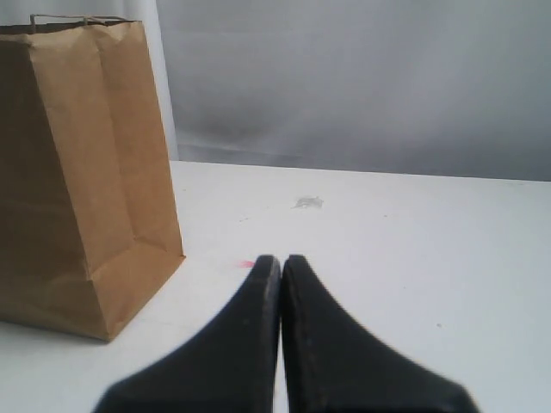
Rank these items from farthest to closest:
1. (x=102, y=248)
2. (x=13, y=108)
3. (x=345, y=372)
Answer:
(x=102, y=248) → (x=13, y=108) → (x=345, y=372)

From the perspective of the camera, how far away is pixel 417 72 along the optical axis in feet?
2.50

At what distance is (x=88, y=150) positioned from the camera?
1.147 ft

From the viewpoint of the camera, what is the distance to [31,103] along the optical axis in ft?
1.00

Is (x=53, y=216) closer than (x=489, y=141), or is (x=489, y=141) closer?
(x=53, y=216)

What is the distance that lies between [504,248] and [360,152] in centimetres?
39.6

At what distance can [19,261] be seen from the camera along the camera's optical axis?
38.0 centimetres

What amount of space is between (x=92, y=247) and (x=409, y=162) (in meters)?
0.65

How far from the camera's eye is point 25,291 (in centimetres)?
39.7

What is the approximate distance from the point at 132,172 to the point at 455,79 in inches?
23.45

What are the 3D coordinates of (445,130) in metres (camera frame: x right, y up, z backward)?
(0.319, 0.110, -0.796)

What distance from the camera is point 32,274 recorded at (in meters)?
0.38

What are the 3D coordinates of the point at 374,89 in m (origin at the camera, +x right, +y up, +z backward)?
(0.188, 0.188, -0.797)

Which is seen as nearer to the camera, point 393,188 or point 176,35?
point 393,188

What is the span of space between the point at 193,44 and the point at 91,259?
605 mm

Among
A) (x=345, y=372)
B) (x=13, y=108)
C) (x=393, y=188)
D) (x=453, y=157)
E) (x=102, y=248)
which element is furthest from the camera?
(x=453, y=157)

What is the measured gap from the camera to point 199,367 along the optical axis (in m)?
0.07

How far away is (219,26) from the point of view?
0.82 metres

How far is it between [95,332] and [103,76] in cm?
23.2

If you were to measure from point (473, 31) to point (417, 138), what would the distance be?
203mm

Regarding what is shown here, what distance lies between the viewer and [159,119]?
0.44m

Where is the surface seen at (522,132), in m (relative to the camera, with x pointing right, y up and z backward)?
(0.441, 0.103, -0.764)

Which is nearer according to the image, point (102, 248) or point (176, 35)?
point (102, 248)
